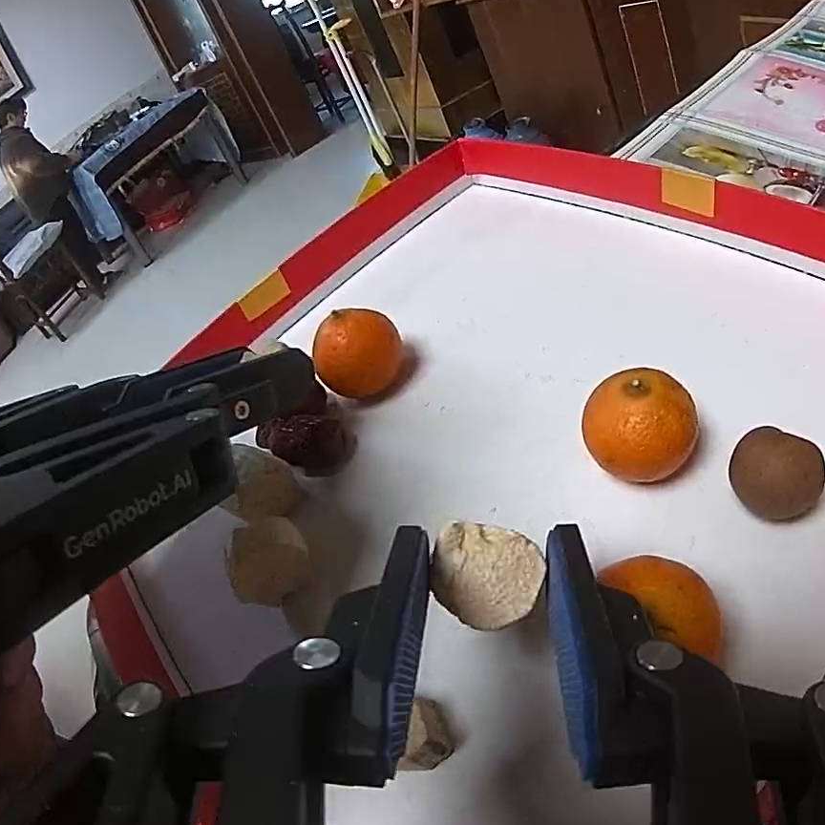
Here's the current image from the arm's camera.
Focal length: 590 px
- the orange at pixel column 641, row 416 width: 0.03 m
